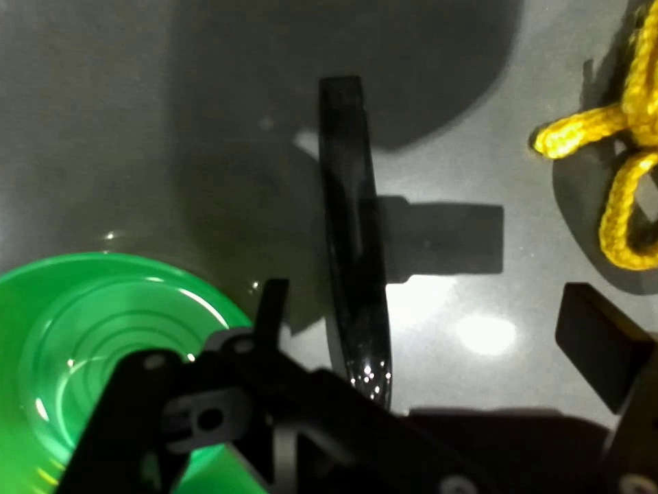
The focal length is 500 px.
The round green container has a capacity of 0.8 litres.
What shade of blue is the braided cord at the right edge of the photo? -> The braided cord is yellow, not blue.
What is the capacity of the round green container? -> 0.8 litres
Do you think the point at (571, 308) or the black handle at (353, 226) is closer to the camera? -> the point at (571, 308)
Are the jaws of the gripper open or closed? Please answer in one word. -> Open
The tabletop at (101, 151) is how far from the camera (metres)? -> 0.196 meters
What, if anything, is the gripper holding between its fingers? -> Nothing
